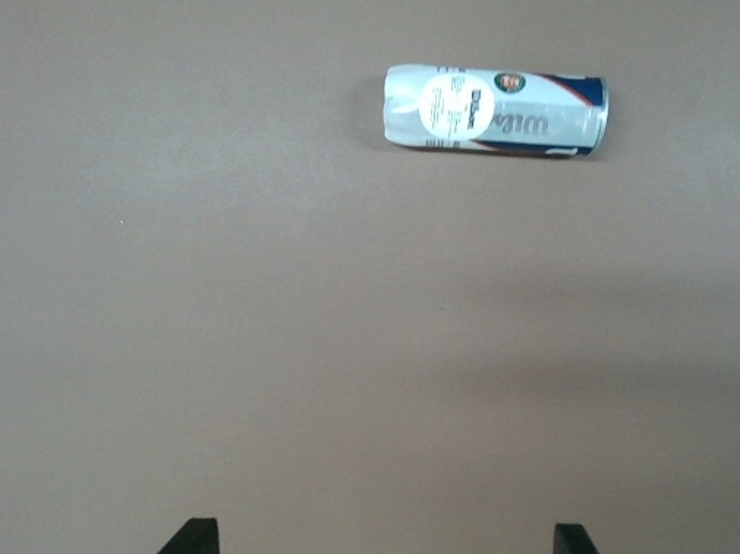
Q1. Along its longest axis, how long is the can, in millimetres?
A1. Maybe 211 mm.

